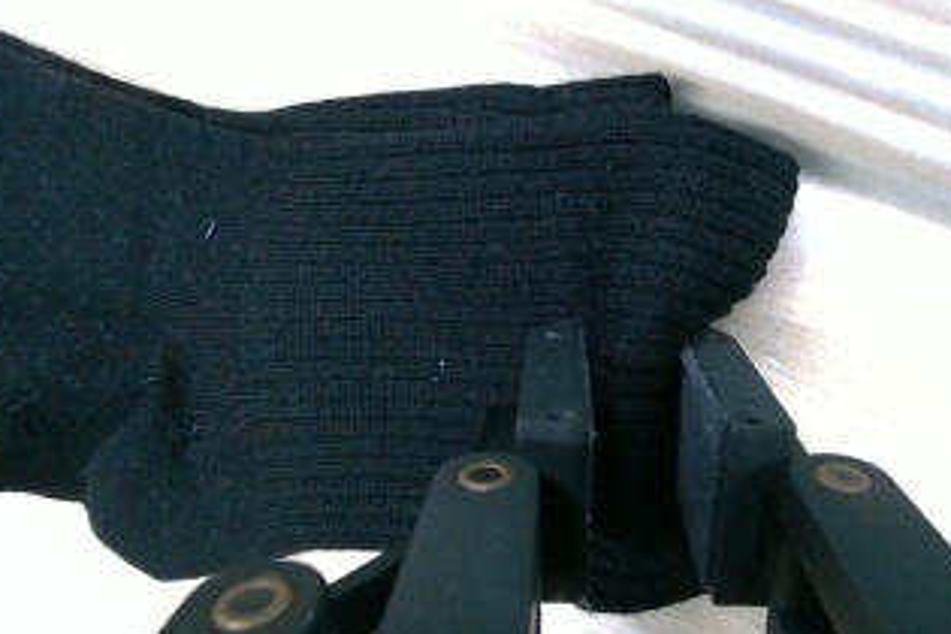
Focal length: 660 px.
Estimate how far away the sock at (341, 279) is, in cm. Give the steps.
True size ~ 7.2 cm
Edge pixels: (309, 548), (360, 131)
Apparent size = sqrt((360 - 309)**2 + (548 - 131)**2) = 420 px
Depth = focal length * true size / apparent size = 660 * 7.2 / 420 = 11.3 cm
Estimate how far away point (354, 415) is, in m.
0.109
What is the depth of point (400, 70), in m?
0.111
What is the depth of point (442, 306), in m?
0.106
